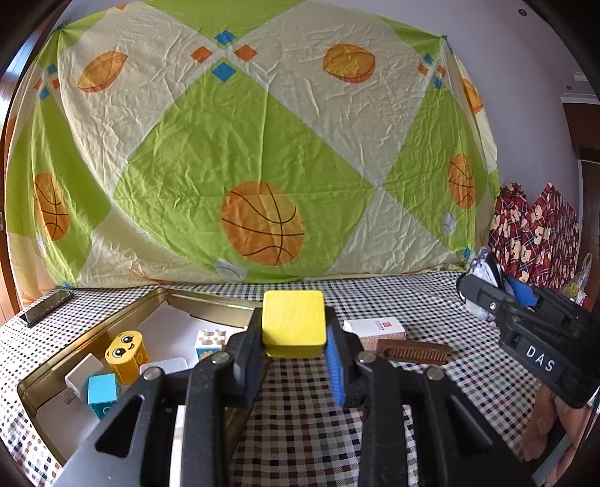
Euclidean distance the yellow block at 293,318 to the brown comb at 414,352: 21.4 centimetres.
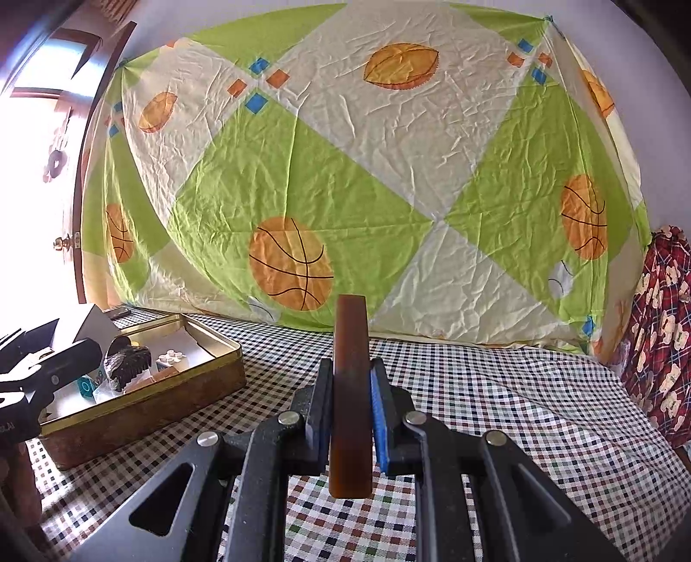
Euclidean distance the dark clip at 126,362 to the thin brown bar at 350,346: 26.8 centimetres.
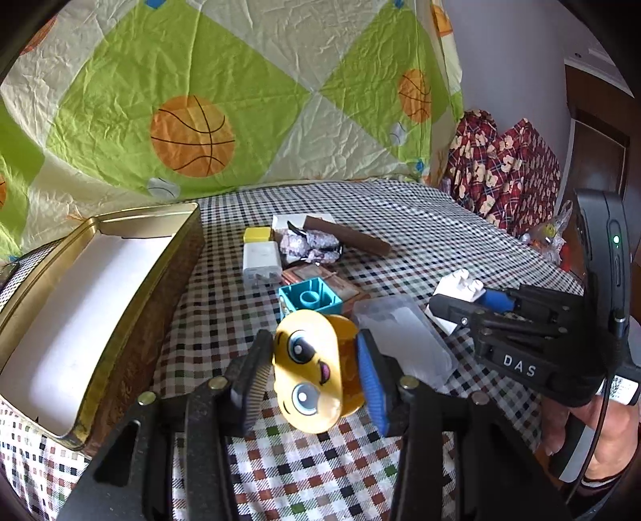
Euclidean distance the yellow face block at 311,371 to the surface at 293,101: 47.4 centimetres.
